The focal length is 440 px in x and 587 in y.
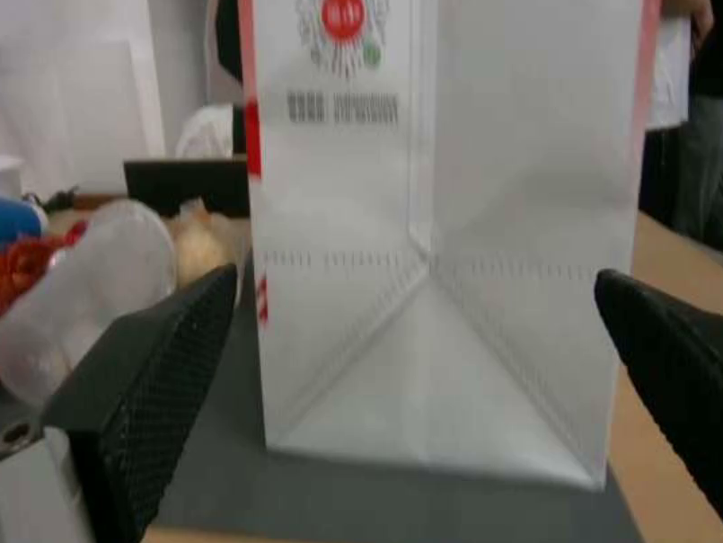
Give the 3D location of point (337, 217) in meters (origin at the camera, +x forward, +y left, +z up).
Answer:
(0.227, 0.012, 0.021)

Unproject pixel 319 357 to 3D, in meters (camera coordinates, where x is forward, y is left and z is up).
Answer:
(0.246, 0.023, -0.036)

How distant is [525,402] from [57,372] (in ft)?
1.01

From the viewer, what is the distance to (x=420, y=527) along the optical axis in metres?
0.21

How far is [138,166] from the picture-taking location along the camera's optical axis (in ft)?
2.38

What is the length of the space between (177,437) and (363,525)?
14.9 cm

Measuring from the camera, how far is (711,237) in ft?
6.08

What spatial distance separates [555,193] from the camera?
201mm

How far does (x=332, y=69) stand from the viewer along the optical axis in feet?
0.69

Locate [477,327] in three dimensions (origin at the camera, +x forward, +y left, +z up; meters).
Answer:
(0.226, -0.061, -0.022)

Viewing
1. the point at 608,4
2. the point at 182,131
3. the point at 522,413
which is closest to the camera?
the point at 608,4

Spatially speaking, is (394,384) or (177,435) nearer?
(177,435)

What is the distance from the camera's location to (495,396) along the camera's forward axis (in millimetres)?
231

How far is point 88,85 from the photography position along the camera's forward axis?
0.79 meters

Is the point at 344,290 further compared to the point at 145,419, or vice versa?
the point at 344,290

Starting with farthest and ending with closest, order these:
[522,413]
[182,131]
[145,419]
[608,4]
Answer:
[182,131] > [522,413] > [608,4] > [145,419]

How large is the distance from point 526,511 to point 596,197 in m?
0.12

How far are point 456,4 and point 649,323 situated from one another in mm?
142

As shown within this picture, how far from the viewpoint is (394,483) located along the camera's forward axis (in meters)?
0.24

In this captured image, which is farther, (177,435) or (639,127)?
(639,127)

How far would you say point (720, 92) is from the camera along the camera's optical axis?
162.0 centimetres

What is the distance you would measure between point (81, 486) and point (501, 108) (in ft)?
0.62

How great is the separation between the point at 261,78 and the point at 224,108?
0.58 m
